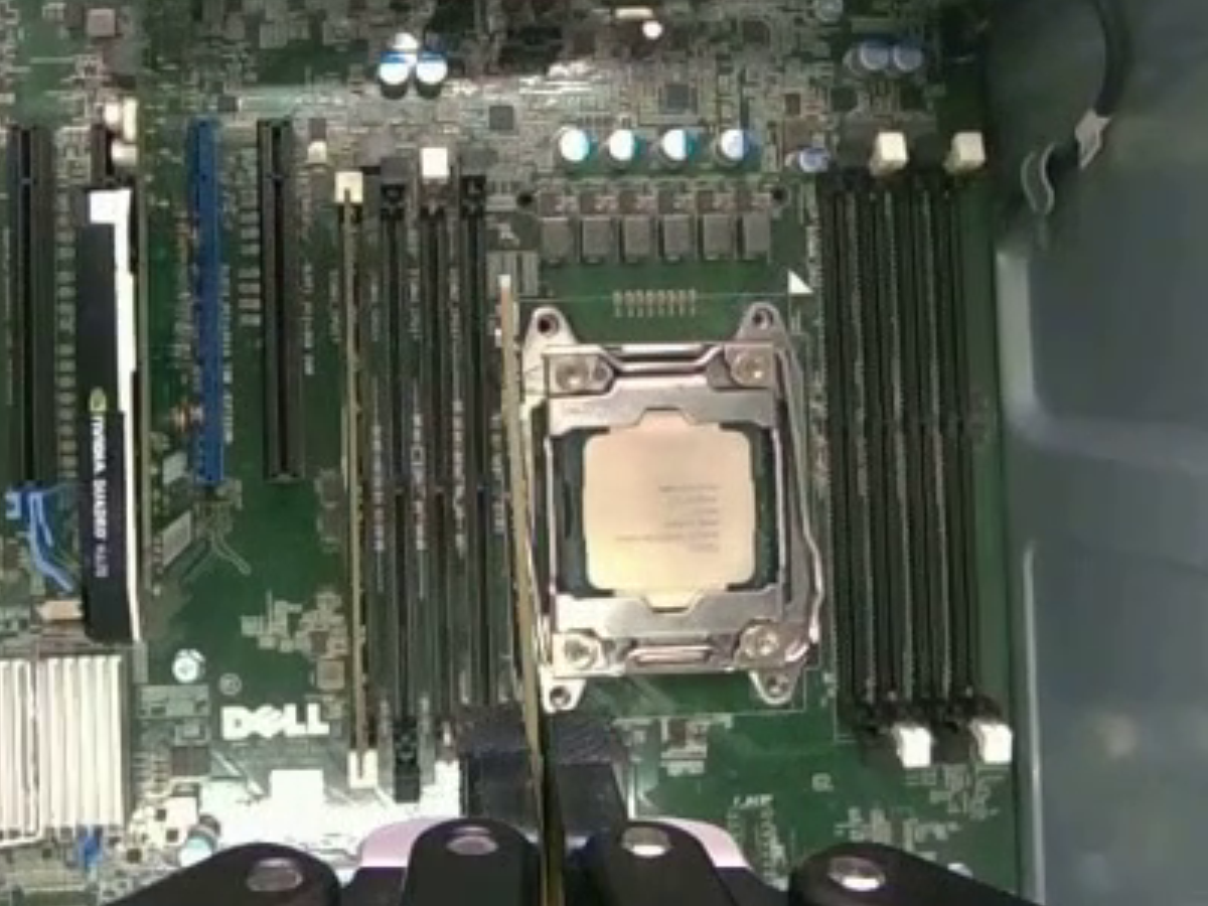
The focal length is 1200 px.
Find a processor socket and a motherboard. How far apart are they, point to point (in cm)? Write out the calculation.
Processor socket: pixel (668, 445), depth ≈ 30.2 cm
Motherboard: pixel (315, 363), depth ≈ 30.3 cm
Difference in the image plane ≈ 9.1 cm
Depth difference = 30.3 − 30.2 = 0.1 cm
Total distance = √(difference in the image plane² + depth difference²) = √(9.1² + 0.1²) = 9.1 cm
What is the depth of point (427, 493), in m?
0.302
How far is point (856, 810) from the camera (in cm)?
30.7
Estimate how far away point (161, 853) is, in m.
0.296
